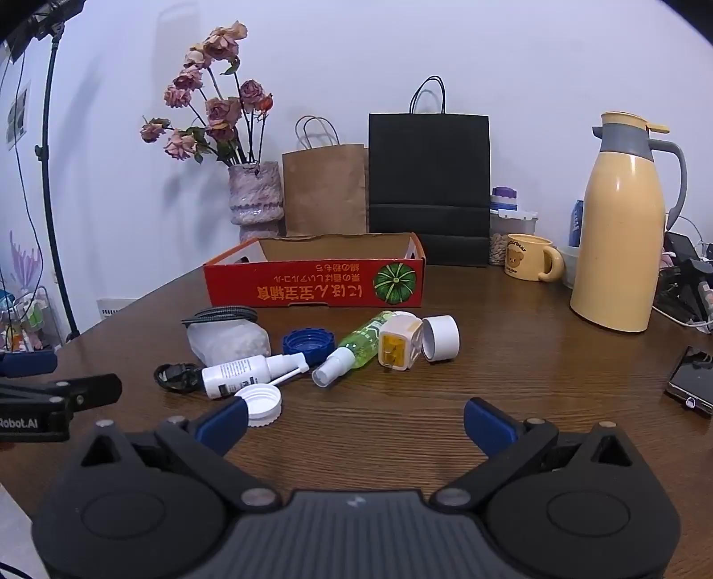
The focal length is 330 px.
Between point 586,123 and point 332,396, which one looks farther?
point 586,123

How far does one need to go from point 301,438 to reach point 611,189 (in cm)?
47.9

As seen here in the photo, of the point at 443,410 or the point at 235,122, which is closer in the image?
the point at 443,410

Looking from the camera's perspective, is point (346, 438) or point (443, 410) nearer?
point (346, 438)

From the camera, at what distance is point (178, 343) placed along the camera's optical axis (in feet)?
1.272

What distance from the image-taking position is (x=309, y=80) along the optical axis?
669 millimetres

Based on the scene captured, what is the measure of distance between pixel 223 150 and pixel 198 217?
0.285m

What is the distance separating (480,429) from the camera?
0.112 m

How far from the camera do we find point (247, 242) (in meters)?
0.623

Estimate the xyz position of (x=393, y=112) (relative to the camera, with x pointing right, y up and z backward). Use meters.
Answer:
(0.085, 0.502, -0.675)

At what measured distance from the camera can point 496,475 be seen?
0.061 m

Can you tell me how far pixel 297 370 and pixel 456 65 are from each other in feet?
2.554

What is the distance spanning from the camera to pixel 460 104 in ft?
2.090

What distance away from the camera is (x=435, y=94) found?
2.089 feet

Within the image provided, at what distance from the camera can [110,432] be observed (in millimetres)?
65

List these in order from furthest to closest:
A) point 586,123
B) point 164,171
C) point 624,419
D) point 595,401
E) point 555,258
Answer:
point 164,171, point 586,123, point 555,258, point 595,401, point 624,419

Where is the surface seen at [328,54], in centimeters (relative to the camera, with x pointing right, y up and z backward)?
(-7.5, 67.2, -63.0)

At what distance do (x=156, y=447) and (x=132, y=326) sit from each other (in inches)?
19.44

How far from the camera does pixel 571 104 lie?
1.848ft

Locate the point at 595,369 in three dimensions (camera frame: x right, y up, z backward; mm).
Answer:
(261, -53, -294)

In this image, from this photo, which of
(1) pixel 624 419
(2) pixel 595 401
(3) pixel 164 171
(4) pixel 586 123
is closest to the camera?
(1) pixel 624 419

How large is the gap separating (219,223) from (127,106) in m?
0.628

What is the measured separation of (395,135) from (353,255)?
27.4cm
